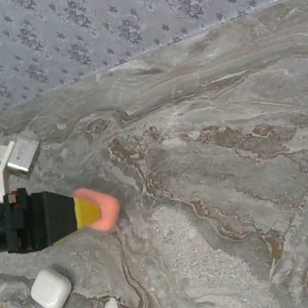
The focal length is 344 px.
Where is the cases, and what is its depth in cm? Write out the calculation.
Location: (51, 289)
Endpoints: (42, 306), (59, 273)
Apparent span = sqrt((59 - 42)**2 + (306 - 273)**2) = 37 px
Actual span ~ 4.4 cm
Depth = focal length * actual span / apparent span = 344 * 4.4 / 37 = 40.9 cm
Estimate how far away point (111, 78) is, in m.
0.598
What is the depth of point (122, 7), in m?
0.528
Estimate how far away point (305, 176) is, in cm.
34.5
